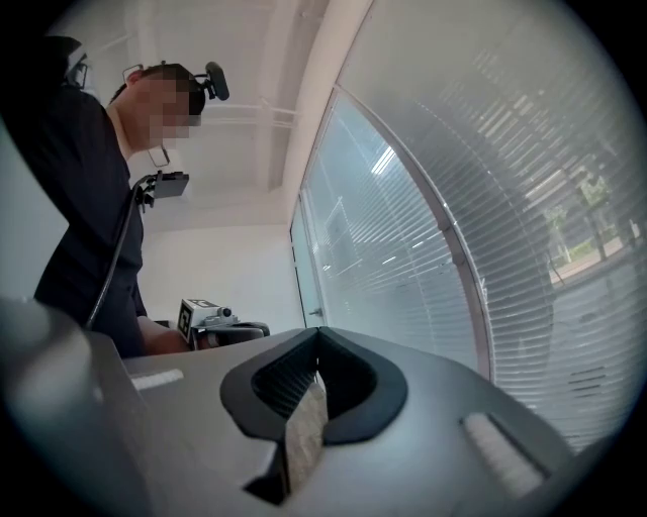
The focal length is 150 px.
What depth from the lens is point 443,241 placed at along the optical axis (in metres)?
0.350

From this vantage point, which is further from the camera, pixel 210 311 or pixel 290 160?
pixel 290 160

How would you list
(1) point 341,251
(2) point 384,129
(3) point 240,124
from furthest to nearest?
1. (3) point 240,124
2. (1) point 341,251
3. (2) point 384,129

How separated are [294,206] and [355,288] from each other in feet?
4.504

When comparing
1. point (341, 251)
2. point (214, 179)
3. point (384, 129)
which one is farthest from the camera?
point (214, 179)

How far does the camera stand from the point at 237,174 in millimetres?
2245

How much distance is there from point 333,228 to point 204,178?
258.7 cm

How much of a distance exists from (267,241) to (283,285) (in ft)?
2.317

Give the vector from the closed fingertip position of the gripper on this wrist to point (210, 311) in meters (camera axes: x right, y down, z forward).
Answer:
(-0.213, 0.064, 0.148)

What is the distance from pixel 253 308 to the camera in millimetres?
1828

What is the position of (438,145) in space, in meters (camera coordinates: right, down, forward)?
(0.318, -0.293, 0.306)

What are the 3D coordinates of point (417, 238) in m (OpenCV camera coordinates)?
(0.301, -0.045, 0.437)

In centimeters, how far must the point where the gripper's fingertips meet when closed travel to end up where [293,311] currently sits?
198.6

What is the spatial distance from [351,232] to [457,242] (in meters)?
0.540

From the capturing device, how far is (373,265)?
0.660 metres

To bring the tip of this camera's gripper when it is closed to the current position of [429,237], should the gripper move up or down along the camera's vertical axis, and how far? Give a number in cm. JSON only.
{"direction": "up", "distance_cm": 9.7}

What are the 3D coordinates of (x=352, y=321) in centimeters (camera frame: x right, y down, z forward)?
(17.7, 40.0, 83.6)

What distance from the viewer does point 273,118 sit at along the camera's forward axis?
1.596 m

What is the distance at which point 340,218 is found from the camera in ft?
2.965

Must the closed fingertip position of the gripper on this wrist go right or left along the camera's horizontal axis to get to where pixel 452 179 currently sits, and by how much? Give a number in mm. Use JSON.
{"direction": "right", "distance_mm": 337}

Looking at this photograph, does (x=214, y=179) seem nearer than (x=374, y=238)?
No

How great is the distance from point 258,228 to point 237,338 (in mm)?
2312

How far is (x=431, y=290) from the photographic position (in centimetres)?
39.8

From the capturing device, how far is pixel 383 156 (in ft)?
1.684

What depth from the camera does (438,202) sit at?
0.344 meters

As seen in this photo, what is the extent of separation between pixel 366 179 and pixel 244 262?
77.33 inches

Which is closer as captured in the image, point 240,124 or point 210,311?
point 210,311
